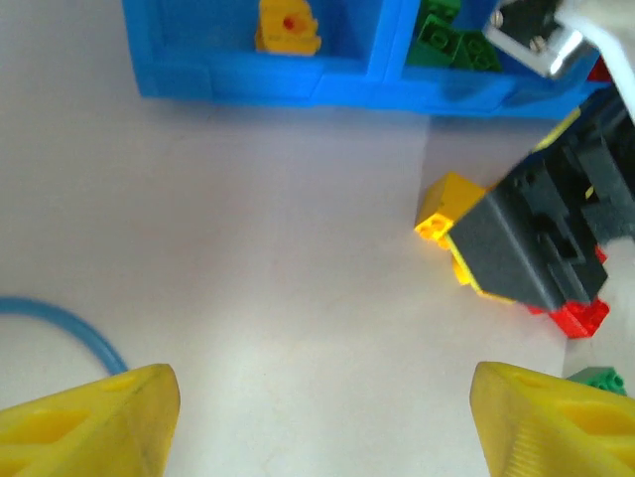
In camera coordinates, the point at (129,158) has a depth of 25.3 cm.
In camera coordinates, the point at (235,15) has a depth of 30.5 cm.
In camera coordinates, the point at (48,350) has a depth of 20.9 cm.
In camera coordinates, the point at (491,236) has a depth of 16.7 cm.
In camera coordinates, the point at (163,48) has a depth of 21.8 cm.
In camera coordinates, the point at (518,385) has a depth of 7.6 cm.
